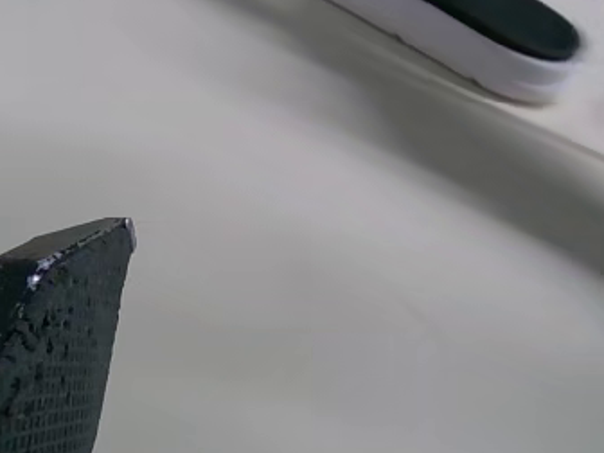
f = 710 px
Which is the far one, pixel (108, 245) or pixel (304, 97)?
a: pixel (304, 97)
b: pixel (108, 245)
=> a
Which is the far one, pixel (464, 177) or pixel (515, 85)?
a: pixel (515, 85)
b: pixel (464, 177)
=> a
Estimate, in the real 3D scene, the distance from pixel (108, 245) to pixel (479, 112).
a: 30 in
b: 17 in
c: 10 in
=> c
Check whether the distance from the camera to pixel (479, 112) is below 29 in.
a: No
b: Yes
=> b
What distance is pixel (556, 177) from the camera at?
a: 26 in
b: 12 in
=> b
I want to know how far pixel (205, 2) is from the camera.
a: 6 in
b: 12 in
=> b
